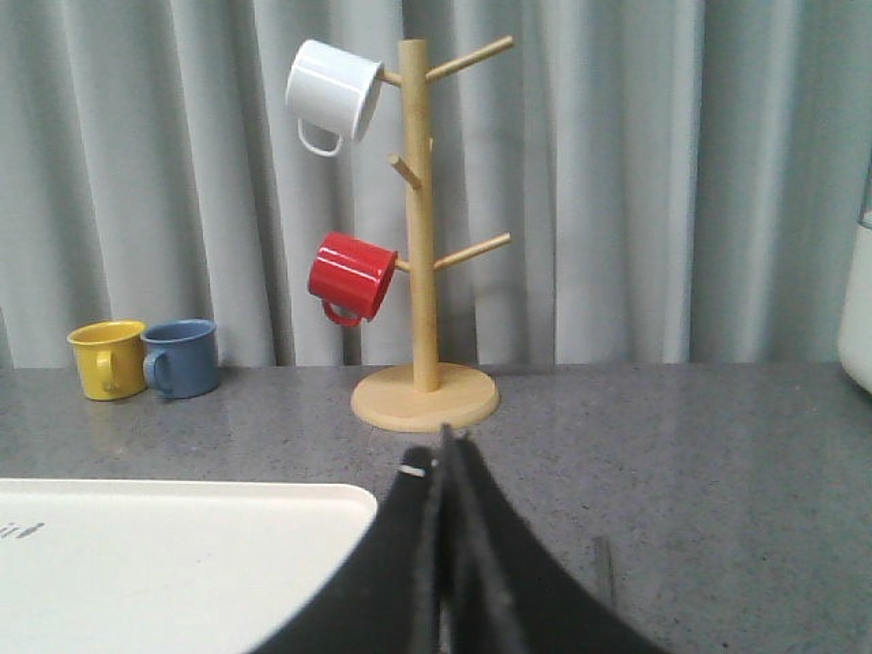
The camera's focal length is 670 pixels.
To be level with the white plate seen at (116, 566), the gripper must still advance 26 centimeters.
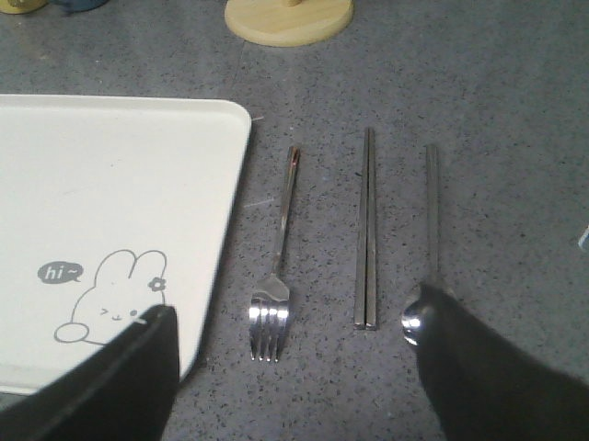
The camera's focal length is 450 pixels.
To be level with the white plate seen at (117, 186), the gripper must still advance 25 centimeters.
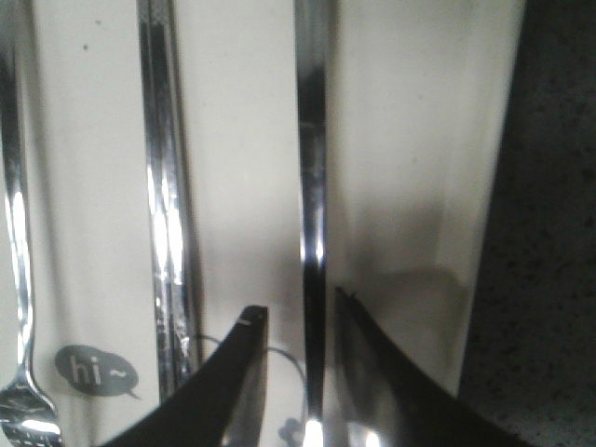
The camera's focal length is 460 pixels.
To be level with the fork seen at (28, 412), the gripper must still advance 2 centimeters.
